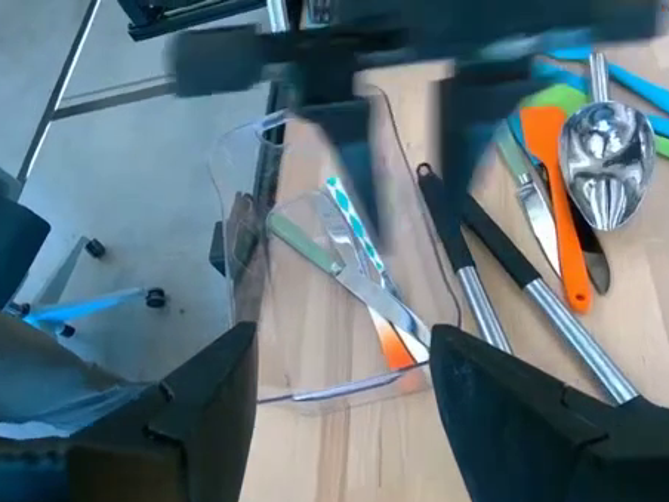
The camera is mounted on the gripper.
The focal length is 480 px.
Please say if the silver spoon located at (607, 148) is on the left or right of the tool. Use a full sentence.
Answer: For alignment with the silver spoon located at (607, 148), the direction of travel is right.
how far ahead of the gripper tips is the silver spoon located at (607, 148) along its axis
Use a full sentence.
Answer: Projected onto the approach axis, the distance from the fingertips to the silver spoon located at (607, 148) comes to 11.8 in.
